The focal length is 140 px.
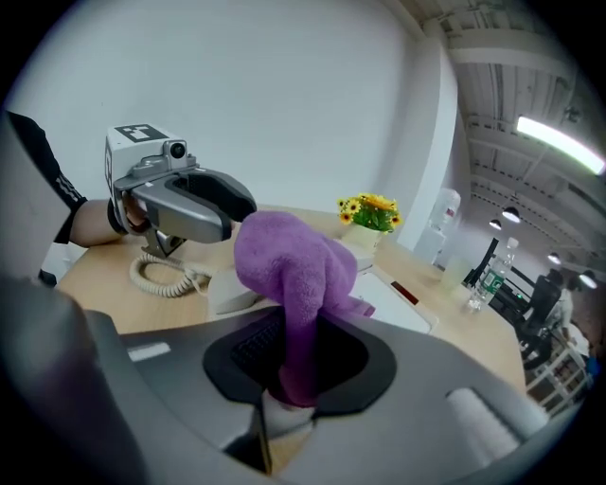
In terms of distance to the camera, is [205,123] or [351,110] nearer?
[205,123]

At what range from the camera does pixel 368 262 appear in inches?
6.93

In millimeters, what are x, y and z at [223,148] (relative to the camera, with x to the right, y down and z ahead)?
(-326, -370, 480)

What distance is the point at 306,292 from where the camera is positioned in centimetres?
8.9

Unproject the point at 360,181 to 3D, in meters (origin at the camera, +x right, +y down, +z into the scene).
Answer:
(0.366, -0.375, 0.859)

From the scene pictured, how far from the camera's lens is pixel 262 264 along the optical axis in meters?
0.101

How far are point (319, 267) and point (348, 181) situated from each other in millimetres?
854

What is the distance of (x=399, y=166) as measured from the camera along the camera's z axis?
87.3 centimetres

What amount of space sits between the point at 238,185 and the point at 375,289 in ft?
0.612

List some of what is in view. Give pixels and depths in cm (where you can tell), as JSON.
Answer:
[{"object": "coiled cord", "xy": [162, 275]}, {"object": "handset", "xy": [230, 289], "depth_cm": 12.1}, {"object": "purple cloth", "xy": [295, 266], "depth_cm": 9.6}]

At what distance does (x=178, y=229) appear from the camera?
0.271 ft

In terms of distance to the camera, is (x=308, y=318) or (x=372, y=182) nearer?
(x=308, y=318)

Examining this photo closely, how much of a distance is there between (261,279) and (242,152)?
620 mm

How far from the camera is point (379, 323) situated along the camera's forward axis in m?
0.072

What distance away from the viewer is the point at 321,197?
791mm

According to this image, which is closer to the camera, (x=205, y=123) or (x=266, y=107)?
(x=205, y=123)

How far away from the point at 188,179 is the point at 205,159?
0.514 m

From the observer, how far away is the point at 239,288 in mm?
121
